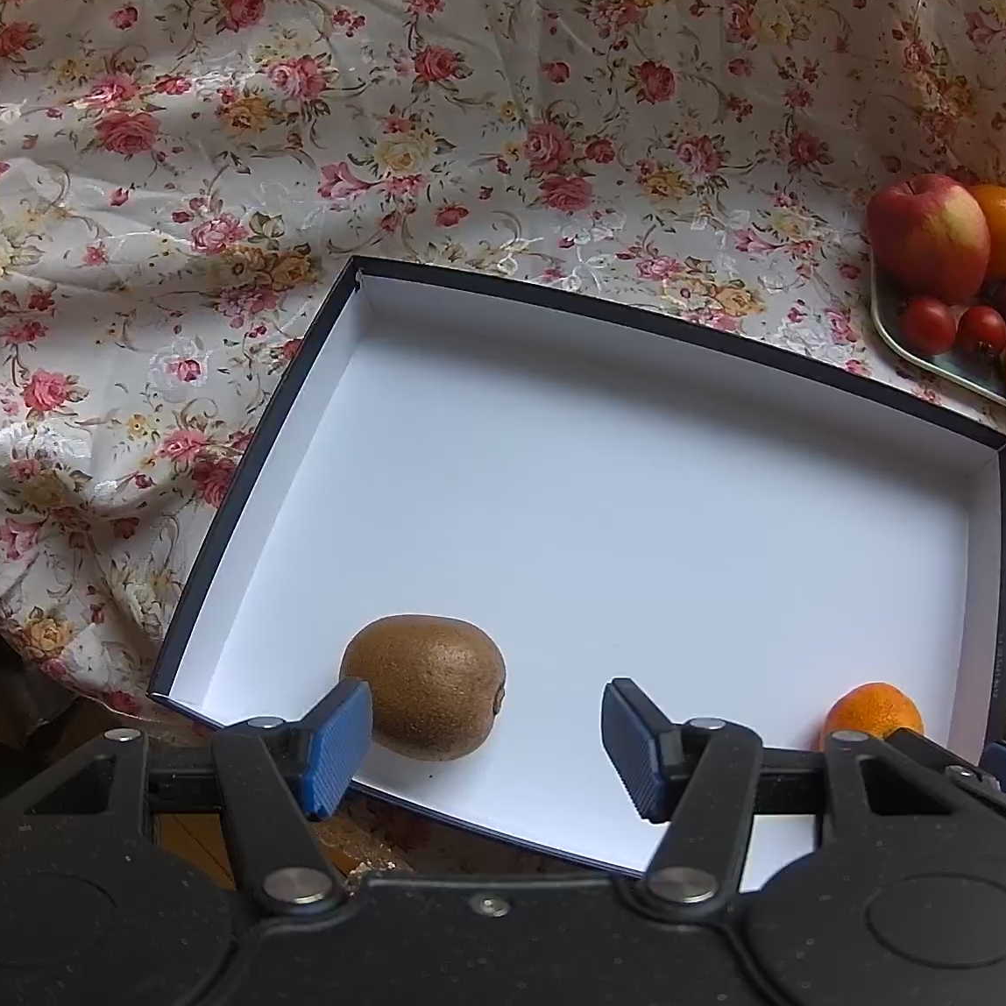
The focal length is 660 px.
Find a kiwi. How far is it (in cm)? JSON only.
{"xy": [435, 674], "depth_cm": 20.6}
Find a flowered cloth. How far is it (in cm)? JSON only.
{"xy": [94, 219], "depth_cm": 22.8}
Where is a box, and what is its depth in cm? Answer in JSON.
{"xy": [732, 524], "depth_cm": 25.8}
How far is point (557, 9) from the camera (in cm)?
25.8
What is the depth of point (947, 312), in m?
0.271
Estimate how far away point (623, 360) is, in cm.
28.0
